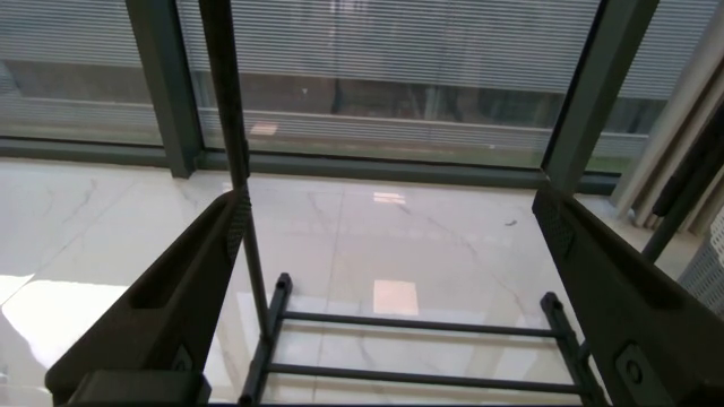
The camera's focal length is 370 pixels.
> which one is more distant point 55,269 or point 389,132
Point 389,132.
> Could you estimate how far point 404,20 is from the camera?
1.25 meters.
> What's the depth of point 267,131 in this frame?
1.50 meters.
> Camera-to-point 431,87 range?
1.37 meters.
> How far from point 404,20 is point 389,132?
0.41 meters.
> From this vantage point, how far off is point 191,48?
1.33 meters.
